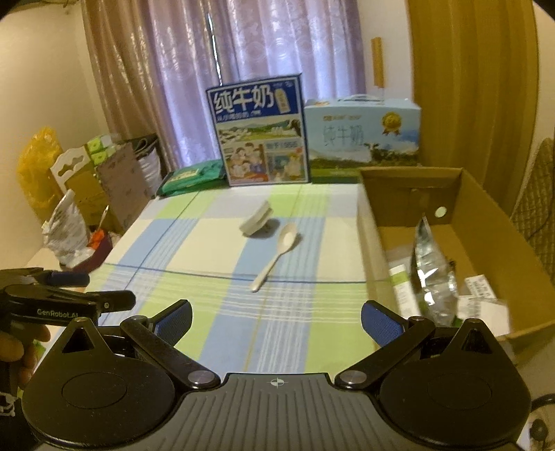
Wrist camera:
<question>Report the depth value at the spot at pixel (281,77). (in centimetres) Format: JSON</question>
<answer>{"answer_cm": 49.3}</answer>
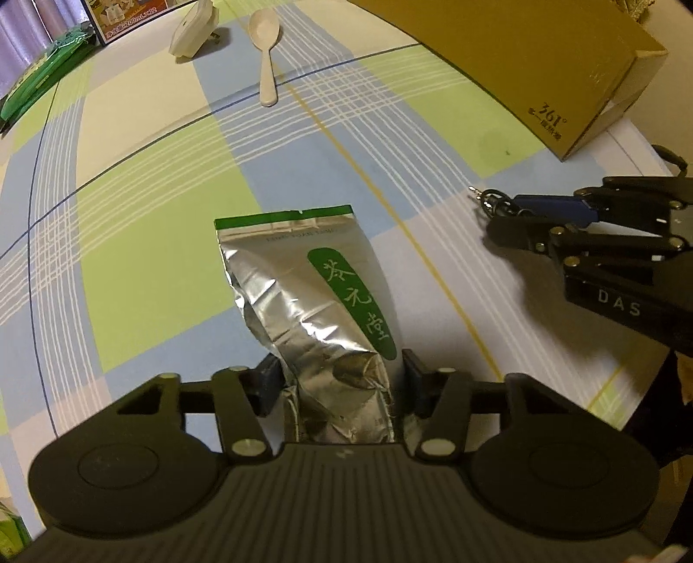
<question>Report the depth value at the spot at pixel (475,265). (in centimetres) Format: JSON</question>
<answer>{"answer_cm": 19.0}</answer>
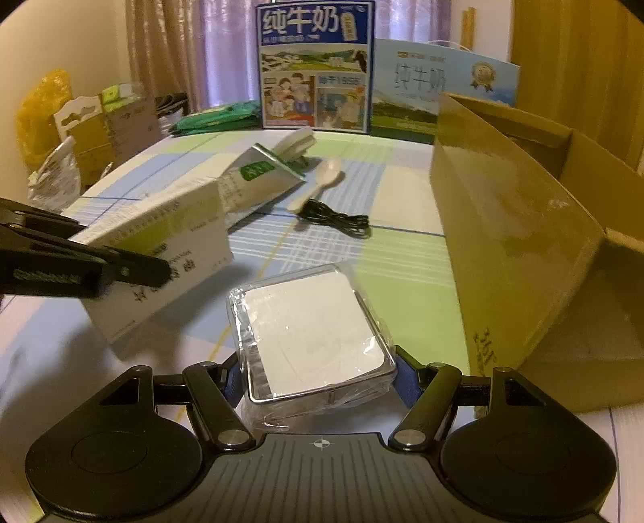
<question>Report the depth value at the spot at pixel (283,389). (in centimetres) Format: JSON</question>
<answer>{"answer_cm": 11.1}</answer>
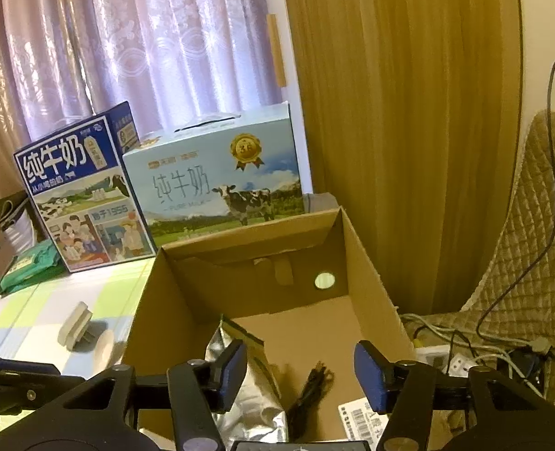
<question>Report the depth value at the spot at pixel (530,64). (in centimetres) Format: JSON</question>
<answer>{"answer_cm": 53.0}</answer>
